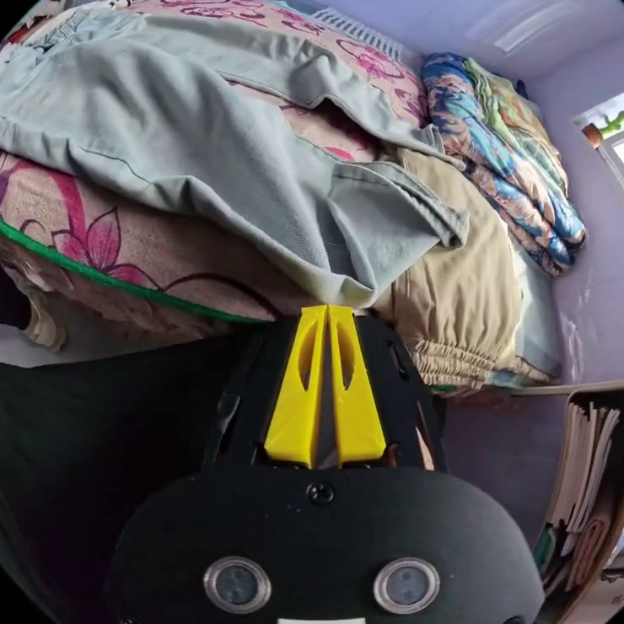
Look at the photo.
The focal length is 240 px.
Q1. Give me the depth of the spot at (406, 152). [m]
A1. 0.313

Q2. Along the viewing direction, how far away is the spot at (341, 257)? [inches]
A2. 9.8

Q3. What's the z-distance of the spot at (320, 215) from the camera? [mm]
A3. 255

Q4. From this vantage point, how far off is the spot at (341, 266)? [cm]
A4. 24.9

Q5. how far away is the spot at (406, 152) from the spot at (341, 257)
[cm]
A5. 24.1

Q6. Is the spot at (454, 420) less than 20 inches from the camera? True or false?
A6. false

